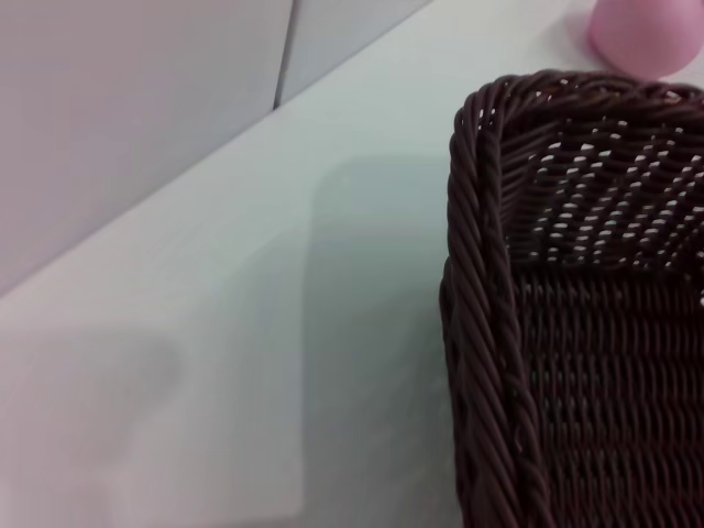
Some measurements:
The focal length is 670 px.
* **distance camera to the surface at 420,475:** 267 mm
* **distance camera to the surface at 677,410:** 296 mm
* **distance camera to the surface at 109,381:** 259 mm
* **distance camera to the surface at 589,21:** 417 mm
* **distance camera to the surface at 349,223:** 314 mm
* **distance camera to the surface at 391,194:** 326 mm
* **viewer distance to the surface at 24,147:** 213 mm
